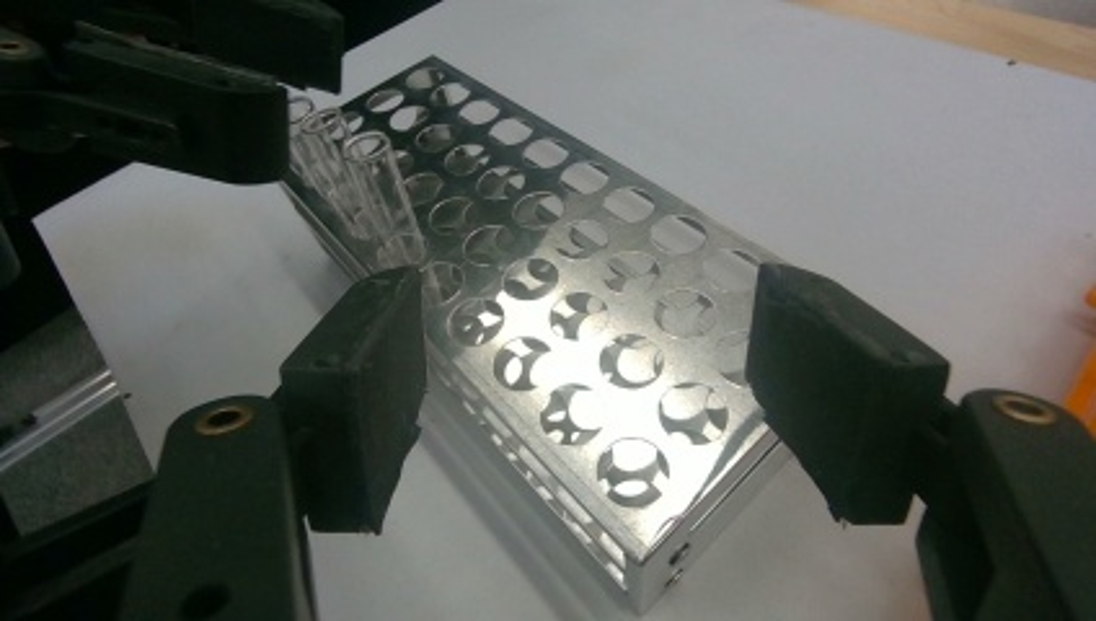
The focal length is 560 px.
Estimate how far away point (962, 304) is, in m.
0.243
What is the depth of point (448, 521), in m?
0.218
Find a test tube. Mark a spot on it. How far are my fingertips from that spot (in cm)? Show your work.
Where the fingertips would meet: pixel (591, 342), depth ≈ 11.2 cm
Test tube: pixel (386, 226), depth ≈ 21.5 cm
Ahead = object depth − fingertip depth = 21.5 − 11.2 = 10.3 cm
Right of the fingertips ≈ -7.0 cm
Down from the fingertips ≈ -3.8 cm
Total distance = √(ahead² + right² + down²) = √(10.3² + (-7.0)² + (-3.8)²) = 13.0 cm
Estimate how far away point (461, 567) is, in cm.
20.7
